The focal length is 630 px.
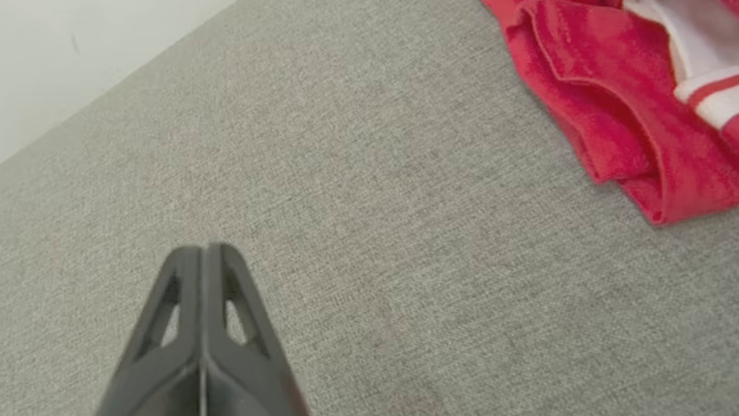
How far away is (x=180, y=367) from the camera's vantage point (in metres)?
0.07

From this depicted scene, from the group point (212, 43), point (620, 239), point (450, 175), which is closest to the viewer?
point (620, 239)

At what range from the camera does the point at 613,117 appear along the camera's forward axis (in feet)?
0.63

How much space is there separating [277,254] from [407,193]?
0.05m

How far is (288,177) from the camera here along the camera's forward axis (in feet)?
0.81

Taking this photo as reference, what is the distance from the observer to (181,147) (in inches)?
11.68

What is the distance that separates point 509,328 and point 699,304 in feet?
0.14

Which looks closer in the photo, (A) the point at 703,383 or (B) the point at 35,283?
(A) the point at 703,383

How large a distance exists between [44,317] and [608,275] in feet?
0.71

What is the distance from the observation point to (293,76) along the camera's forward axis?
29.6 cm

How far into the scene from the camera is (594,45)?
210mm

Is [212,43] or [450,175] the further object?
[212,43]

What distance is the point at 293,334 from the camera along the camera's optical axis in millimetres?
199

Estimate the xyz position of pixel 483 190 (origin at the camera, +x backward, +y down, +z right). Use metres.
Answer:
(-0.206, -0.005, 0.033)

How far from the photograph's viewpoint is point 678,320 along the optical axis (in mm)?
163

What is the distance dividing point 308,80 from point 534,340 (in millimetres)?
160

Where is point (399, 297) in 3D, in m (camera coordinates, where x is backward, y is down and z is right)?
(-0.194, 0.026, 0.008)

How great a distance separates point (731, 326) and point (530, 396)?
1.78 inches

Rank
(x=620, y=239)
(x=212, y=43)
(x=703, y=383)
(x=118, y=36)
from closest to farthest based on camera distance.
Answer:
(x=703, y=383) < (x=620, y=239) < (x=212, y=43) < (x=118, y=36)

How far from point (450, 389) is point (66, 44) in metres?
0.54

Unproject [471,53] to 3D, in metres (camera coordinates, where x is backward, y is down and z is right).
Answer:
(-0.249, -0.058, 0.037)

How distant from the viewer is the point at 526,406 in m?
0.16

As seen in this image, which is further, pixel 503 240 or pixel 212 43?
pixel 212 43
